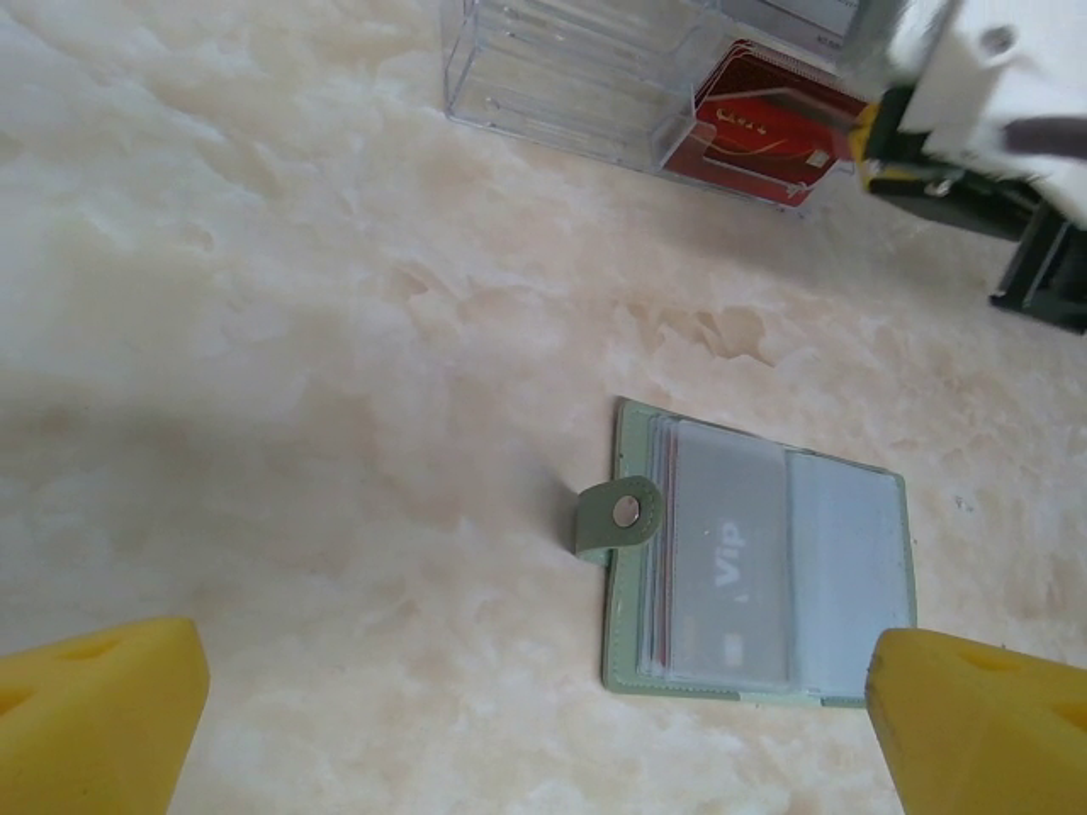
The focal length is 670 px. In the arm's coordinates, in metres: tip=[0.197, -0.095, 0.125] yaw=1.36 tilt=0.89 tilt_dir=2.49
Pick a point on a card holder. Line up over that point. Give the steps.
Card holder: at (844, 561)
Going straight down, the gripper lands at: (349, 643)
Error right in the picture ≈ 0.198 m
Error up in the picture ≈ 0.033 m
Picture right, in the arm's axes = (cos(yaw), sin(yaw)) = (cos(1.36), sin(1.36)) = (0.209, 0.978)
Picture up, in the arm's axes = (-sin(yaw), cos(yaw)) = (-0.978, 0.209)
Move = error right × picture right + error up × picture up = 0.198 × (0.209, 0.978) + 0.033 × (-0.978, 0.209) = (0.009, 0.201) m
Goal = tip + move = (0.197, -0.095) + (0.009, 0.201) = (0.206, 0.106) m
Length of the move = √(0.009² + 0.201²) = 0.201 m
Lined up before the move (within 0.02 m)? 0.201 ≥ 0.02, so no
